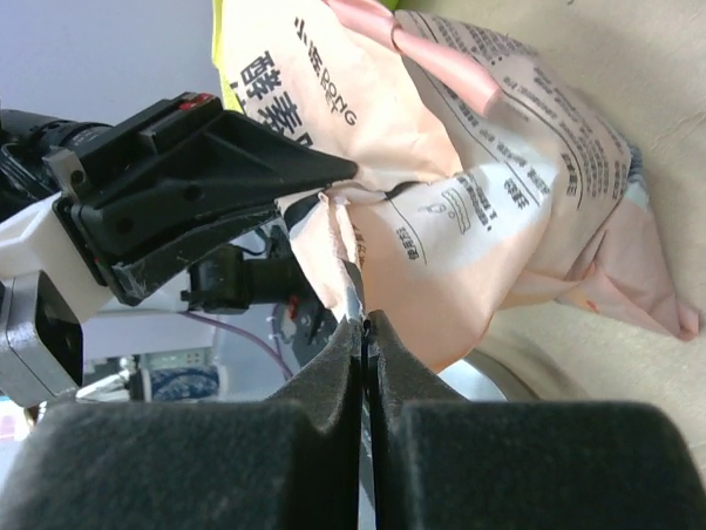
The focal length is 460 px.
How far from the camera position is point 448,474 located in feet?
0.102

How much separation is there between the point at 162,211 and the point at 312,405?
0.510 ft

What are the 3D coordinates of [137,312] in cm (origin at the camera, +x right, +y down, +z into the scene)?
(-41.8, 9.2, 90.5)

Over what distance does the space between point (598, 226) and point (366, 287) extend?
4.36 inches

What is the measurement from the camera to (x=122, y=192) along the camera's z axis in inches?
7.61

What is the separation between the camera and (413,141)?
0.202 m

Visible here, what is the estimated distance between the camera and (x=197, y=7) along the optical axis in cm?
67.3

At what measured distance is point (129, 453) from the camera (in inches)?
1.30

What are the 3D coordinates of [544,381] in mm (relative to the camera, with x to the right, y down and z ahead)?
(123, 75, 290)

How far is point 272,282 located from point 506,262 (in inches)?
18.42

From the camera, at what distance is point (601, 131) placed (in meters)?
0.199

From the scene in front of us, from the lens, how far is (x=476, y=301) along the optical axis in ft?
0.572

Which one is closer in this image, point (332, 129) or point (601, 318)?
point (332, 129)

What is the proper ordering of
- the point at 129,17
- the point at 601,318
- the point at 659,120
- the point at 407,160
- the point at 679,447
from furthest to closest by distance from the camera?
1. the point at 129,17
2. the point at 601,318
3. the point at 659,120
4. the point at 407,160
5. the point at 679,447

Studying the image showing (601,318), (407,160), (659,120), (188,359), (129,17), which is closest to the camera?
(407,160)

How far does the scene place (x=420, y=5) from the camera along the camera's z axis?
1.293 feet

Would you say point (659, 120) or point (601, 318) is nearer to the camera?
point (659, 120)

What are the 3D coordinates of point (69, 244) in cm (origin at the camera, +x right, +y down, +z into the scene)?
(-12.1, -0.9, 20.0)

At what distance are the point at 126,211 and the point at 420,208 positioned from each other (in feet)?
0.398

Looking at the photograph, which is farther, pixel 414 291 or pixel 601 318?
pixel 601 318

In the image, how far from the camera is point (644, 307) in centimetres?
20.8

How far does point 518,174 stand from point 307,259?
9.1 centimetres

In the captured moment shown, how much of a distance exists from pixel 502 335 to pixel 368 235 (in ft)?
0.617
